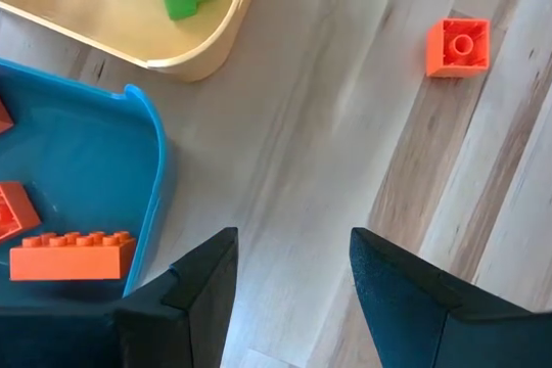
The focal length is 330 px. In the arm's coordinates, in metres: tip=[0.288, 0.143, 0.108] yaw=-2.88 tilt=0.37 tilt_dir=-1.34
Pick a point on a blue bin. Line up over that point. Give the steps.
Blue bin: pixel (74, 175)
Spot straight below the gripper: (282, 217)
Error right in the picture ≈ -0.143 m
Error up in the picture ≈ 0.030 m
Picture right, in the arm's axes = (cos(yaw), sin(yaw)) = (cos(-2.88), sin(-2.88)) = (-0.966, -0.259)
Picture up, in the arm's axes = (-sin(yaw), cos(yaw)) = (0.259, -0.966)
Move = error right × picture right + error up × picture up = -0.143 × (-0.966, -0.259) + 0.030 × (0.259, -0.966) = (0.146, 0.008) m
Goal = tip + move = (0.288, 0.143) + (0.146, 0.008) = (0.434, 0.151) m
Length of the move = √(0.146² + 0.008²) = 0.146 m
Lined up before the move (within 0.02 m)? 0.146 ≥ 0.02, so no
